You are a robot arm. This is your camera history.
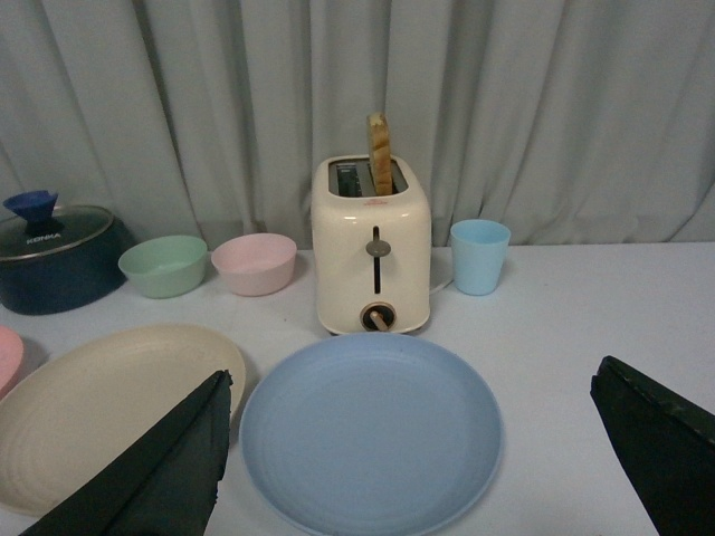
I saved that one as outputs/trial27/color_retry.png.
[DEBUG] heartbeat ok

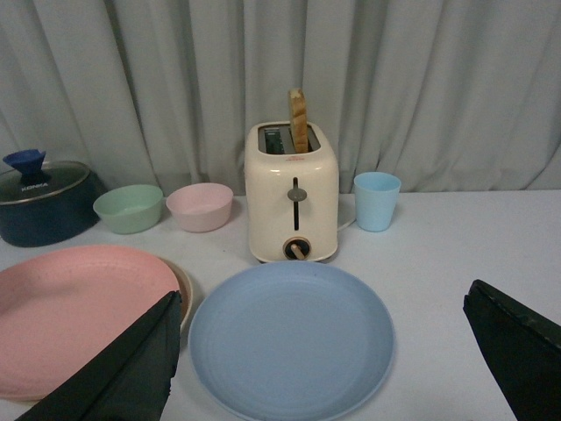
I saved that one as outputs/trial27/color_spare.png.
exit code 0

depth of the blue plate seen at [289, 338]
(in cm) 40.3 centimetres.
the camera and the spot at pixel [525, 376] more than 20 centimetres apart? No.
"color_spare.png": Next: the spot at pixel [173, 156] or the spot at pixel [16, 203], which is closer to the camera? The spot at pixel [16, 203].
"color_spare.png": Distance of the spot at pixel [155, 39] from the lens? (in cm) 55.3 centimetres.
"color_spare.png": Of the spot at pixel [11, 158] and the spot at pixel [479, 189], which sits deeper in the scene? The spot at pixel [479, 189].
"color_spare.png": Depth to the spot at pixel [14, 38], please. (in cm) 54.2 centimetres.
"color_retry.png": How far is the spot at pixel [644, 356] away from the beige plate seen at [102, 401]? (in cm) 57.5 centimetres.
